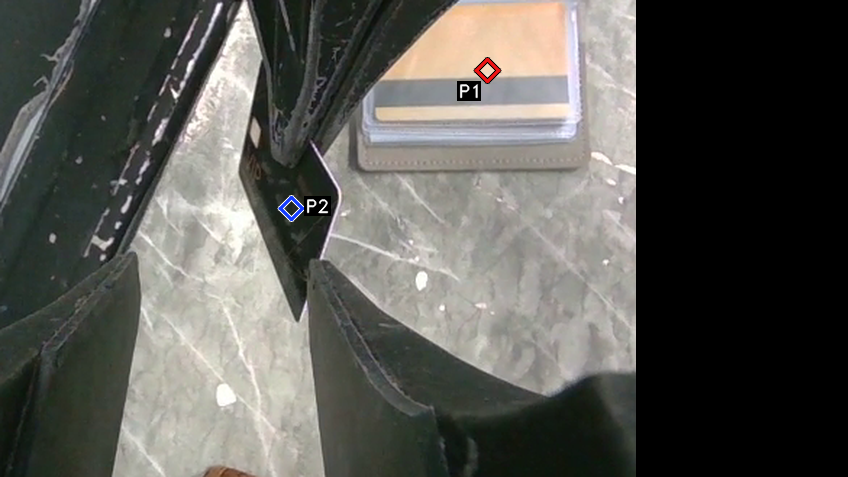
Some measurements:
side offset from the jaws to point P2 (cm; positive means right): +2.1
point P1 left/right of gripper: right
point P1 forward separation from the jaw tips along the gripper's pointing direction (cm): 14.6
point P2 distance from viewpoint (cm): 20.0
